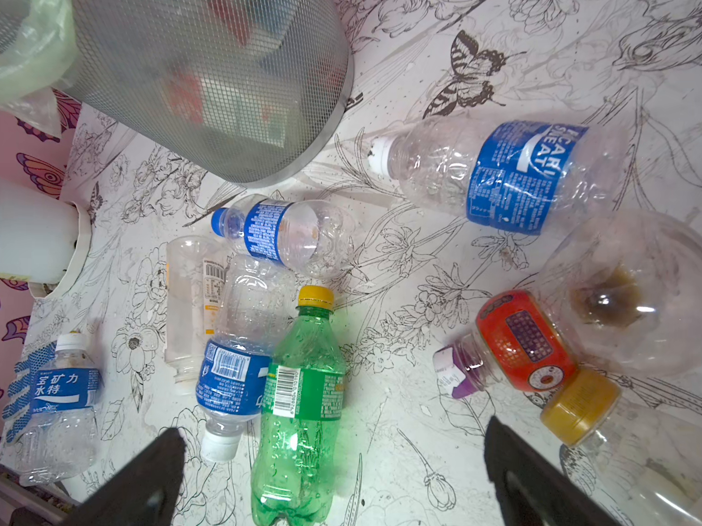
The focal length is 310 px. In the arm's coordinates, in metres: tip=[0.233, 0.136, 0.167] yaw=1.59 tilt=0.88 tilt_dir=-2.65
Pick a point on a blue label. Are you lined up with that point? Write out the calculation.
Blue label: pixel (236, 368)
Going straight down, the gripper lands at: (440, 403)
Offset right in the image ≈ -0.145 m
Offset up in the image ≈ 0.023 m
Image right, in the arm's axes = (cos(yaw), sin(yaw)) = (cos(1.59), sin(1.59)) = (-0.019, 1.000)
Image up, in the arm's axes = (-sin(yaw), cos(yaw)) = (-1.000, -0.019)
Move = offset right × image right + offset up × image up = -0.145 × (-0.019, 1.000) + 0.023 × (-1.000, -0.019) = (-0.020, -0.145) m
New position = tip + move = (0.233, 0.136) + (-0.020, -0.145) = (0.213, -0.009) m
Distance to move = √((-0.020)² + (-0.145)²) = 0.146 m
Lined up (within 0.02 m)? 0.146 ≥ 0.02, so no
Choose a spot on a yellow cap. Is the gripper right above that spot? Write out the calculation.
Yellow cap: pixel (317, 297)
Going straight down, the gripper lands at: (440, 403)
Offset right in the image ≈ -0.083 m
Offset up in the image ≈ 0.076 m
Image right, in the arm's axes = (cos(yaw), sin(yaw)) = (cos(1.59), sin(1.59)) = (-0.019, 1.000)
Image up, in the arm's axes = (-sin(yaw), cos(yaw)) = (-1.000, -0.019)
Move = offset right × image right + offset up × image up = -0.083 × (-0.019, 1.000) + 0.076 × (-1.000, -0.019) = (-0.074, -0.084) m
New position = tip + move = (0.233, 0.136) + (-0.074, -0.084) = (0.159, 0.052) m
Distance to move = √((-0.074)² + (-0.084)²) = 0.112 m
Lined up (within 0.02 m)? 0.112 ≥ 0.02, so no
